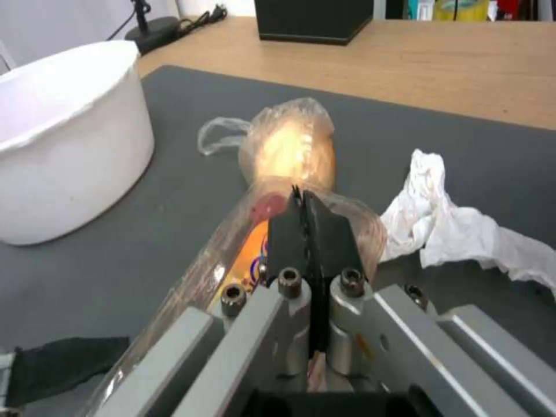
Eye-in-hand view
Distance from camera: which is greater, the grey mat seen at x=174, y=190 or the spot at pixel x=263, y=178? Looks like the grey mat seen at x=174, y=190.
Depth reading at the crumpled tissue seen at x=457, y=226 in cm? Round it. Estimated at 18 cm.
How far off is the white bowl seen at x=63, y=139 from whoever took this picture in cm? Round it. I'd estimate 25 cm.
